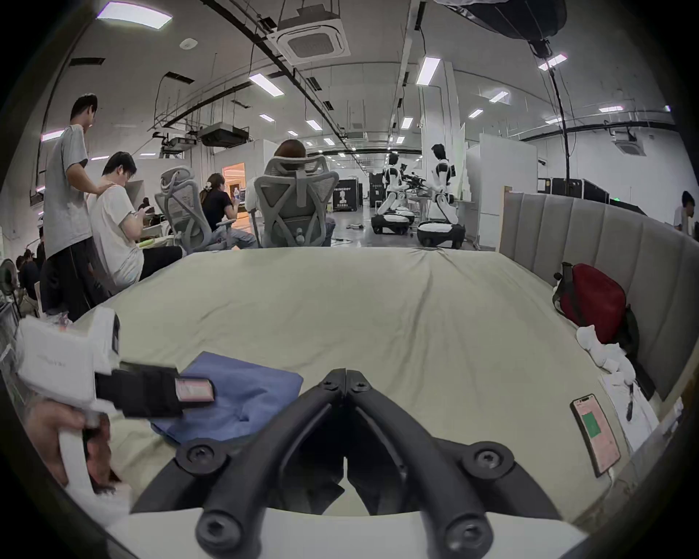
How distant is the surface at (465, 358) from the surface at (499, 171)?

around 3208 millimetres

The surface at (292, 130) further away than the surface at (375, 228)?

yes

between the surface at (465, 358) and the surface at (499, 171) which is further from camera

the surface at (499, 171)

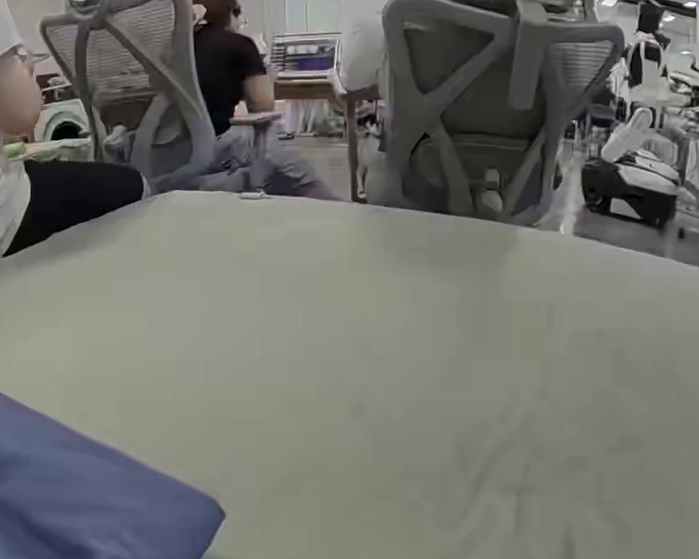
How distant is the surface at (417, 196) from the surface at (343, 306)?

around 730 millimetres

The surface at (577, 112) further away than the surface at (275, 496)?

yes

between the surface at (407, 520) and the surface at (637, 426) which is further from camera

the surface at (637, 426)

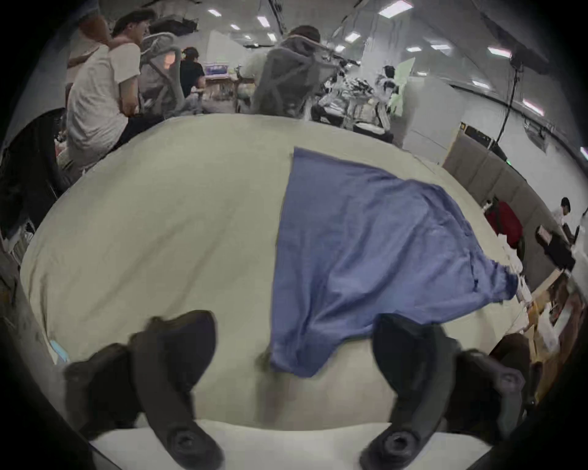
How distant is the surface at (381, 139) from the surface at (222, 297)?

around 3265 millimetres

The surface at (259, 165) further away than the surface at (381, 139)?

no

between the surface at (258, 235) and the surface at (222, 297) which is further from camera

the surface at (258, 235)

